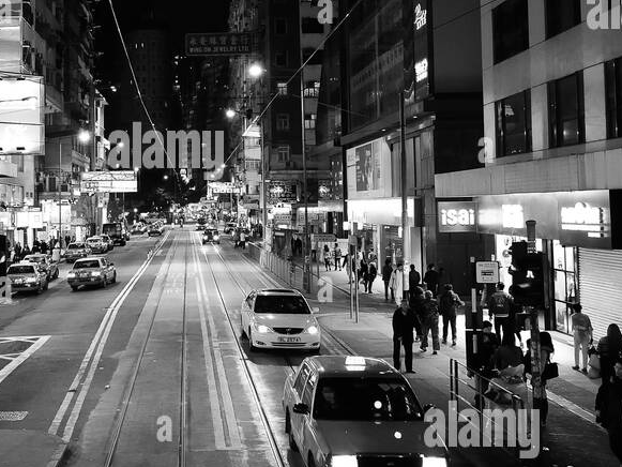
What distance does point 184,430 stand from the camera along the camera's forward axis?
43.4 feet

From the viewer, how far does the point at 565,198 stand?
19456 mm

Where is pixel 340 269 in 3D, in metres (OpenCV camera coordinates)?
(1.66, 2.17, 49.57)

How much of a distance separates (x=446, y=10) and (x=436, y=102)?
376cm

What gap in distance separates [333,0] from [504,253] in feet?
131

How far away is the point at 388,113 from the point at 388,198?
14.1ft

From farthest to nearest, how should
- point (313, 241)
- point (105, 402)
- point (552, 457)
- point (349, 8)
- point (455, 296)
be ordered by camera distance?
point (313, 241)
point (349, 8)
point (455, 296)
point (105, 402)
point (552, 457)

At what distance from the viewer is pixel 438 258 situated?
109ft

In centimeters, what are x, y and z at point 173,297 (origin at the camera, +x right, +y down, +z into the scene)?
(-587, 274, 3356)

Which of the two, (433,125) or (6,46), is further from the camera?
(6,46)

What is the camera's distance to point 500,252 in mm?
28756

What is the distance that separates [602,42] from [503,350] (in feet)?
30.4

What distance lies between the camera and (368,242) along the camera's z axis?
47885 mm

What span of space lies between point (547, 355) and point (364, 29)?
3364cm

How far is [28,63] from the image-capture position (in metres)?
57.1

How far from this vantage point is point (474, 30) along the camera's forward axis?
110ft

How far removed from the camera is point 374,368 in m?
11.4

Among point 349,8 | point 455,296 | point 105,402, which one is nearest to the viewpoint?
point 105,402

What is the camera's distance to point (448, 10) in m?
33.3

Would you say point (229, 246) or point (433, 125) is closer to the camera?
point (433, 125)

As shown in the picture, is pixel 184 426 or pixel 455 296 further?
pixel 455 296

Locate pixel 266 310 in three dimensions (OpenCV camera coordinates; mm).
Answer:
(-1214, 1992, 20880)

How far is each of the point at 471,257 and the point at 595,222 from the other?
14926 millimetres
